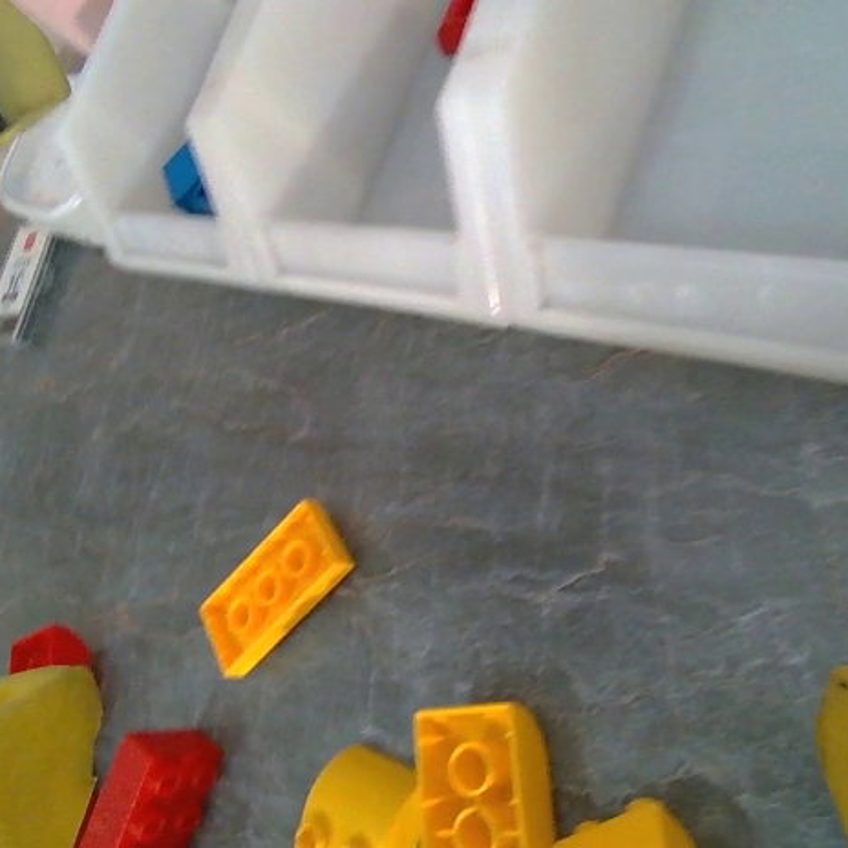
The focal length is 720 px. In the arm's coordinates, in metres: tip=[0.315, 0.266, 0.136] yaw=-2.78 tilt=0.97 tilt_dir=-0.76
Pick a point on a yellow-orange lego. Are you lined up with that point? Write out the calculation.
Yellow-orange lego: at (638, 841)
Going straight down, the gripper lands at: (703, 709)
Error right in the image ≈ -0.014 m
Error up in the image ≈ -0.030 m
Image right, in the arm's axes = (cos(yaw), sin(yaw)) = (cos(-2.78), sin(-2.78)) = (-0.935, -0.354)
Image up, in the arm's axes = (-sin(yaw), cos(yaw)) = (0.354, -0.935)
Move = error right · image right + error up · image up = -0.014 · (-0.935, -0.354) + (-0.030) · (0.354, -0.935) = (0.002, 0.033) m
Target = tip + move = (0.315, 0.266) + (0.002, 0.033) = (0.317, 0.299) m
Distance to move = √(0.002² + 0.033²) = 0.033 m
Lined up (within 0.02 m)? 0.033 ≥ 0.02, so no
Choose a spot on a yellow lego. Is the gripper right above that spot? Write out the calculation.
Yellow lego: at (300, 561)
Going straight down, the gripper lands at: (703, 709)
Error right in the image ≈ -0.138 m
Error up in the image ≈ 0.052 m
Image right, in the arm's axes = (cos(yaw), sin(yaw)) = (cos(-2.78), sin(-2.78)) = (-0.935, -0.354)
Image up, in the arm's axes = (-sin(yaw), cos(yaw)) = (0.354, -0.935)
Move = error right · image right + error up · image up = -0.138 · (-0.935, -0.354) + 0.052 · (0.354, -0.935) = (0.147, 0.000) m
Target = tip + move = (0.315, 0.266) + (0.147, 0.000) = (0.462, 0.266) m
Distance to move = √(0.147² + 0.000²) = 0.147 m
Lined up (within 0.02 m)? 0.147 ≥ 0.02, so no
